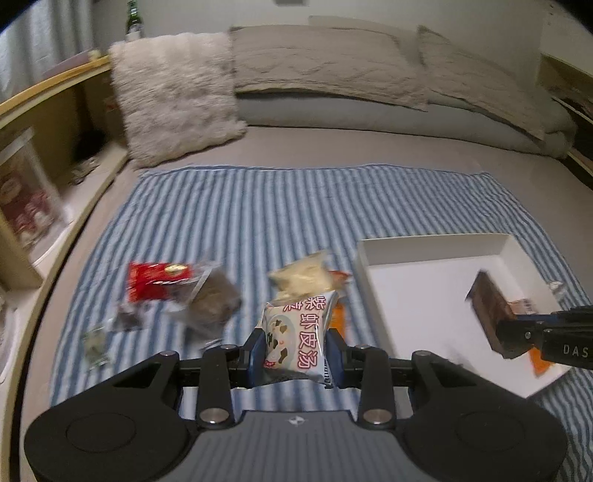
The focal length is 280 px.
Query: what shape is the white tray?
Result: it's rectangular with low raised sides.
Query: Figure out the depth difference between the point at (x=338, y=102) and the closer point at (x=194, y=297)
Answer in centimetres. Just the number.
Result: 51.1
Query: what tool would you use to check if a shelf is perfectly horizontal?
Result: a spirit level
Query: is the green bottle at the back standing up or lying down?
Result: the bottle is standing upright.
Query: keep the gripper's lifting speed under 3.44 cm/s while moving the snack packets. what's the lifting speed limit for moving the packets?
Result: 3.44 cm/s
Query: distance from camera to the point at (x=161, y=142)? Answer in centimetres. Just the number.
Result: 57.4
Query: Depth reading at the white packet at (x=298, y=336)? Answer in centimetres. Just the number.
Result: 14.1
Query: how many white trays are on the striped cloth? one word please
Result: one
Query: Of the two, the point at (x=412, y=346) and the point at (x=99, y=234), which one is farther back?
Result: point at (x=99, y=234)
